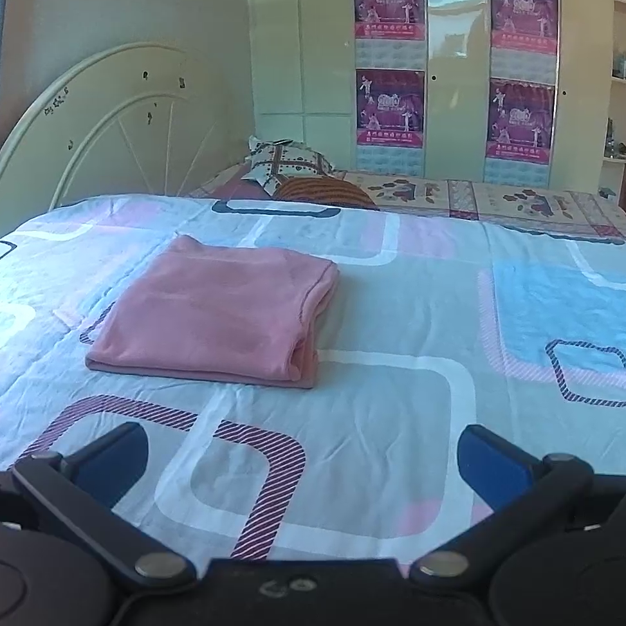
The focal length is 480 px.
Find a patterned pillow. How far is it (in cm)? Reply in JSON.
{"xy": [300, 186], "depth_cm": 171.6}
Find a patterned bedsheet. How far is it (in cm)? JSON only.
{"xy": [603, 352], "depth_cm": 49.6}
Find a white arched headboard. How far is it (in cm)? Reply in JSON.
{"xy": [139, 117], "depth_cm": 154.0}
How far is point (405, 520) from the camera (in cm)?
33.9
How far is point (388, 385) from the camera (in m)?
0.477
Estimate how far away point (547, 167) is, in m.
2.478
